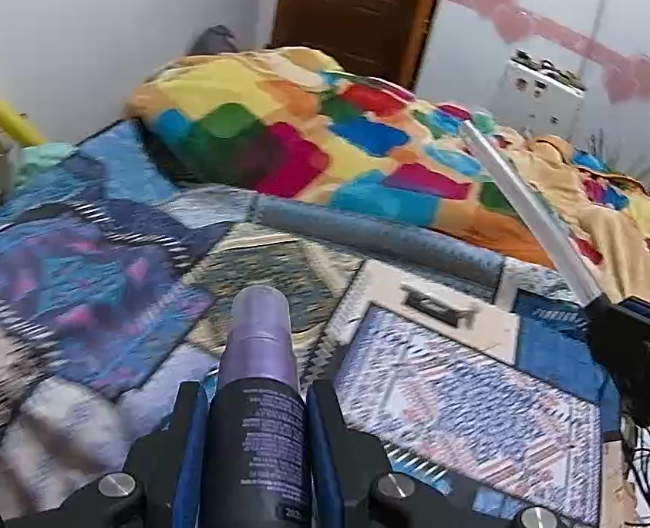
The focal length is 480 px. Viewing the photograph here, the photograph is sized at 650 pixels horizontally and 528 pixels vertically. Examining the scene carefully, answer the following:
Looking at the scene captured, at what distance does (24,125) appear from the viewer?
3.396 feet

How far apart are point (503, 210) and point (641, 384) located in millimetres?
618

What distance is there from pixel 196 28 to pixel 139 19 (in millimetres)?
499

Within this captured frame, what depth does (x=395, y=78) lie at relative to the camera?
8.955ft

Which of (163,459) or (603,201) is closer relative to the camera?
(163,459)

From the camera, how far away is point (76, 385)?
34.0 cm

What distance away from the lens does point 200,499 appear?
0.283 ft

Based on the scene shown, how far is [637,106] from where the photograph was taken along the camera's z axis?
1906mm

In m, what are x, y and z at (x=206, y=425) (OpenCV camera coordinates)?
(-0.027, 0.038, 0.104)

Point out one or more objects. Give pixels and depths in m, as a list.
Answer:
- bright patchwork blanket (335, 136): 0.846 m
- small dark spray bottle (255, 459): 0.092 m
- grey rolled tube (380, 236): 0.681 m
- bed (73, 274): 0.429 m

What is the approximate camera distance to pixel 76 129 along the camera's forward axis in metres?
1.404

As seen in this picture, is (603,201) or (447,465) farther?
(603,201)

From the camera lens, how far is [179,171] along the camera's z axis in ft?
2.565

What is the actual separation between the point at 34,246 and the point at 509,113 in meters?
1.843

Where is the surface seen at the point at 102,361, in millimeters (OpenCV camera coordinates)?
(-194, 86, 377)

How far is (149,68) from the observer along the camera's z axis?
67.37 inches

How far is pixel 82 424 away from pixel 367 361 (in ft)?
0.904

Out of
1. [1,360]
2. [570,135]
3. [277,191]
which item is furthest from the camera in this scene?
[570,135]
